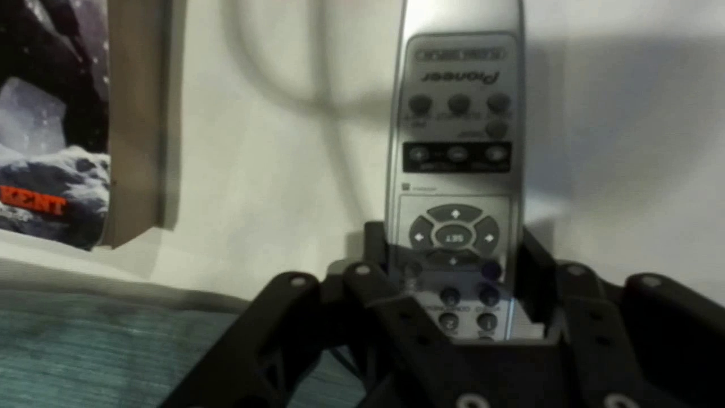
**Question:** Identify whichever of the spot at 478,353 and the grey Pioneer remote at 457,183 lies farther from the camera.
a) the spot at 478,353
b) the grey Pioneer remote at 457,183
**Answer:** b)

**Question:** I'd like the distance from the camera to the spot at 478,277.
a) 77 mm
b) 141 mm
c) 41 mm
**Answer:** b)

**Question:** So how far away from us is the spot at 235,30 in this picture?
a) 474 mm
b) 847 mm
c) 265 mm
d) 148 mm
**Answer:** d)

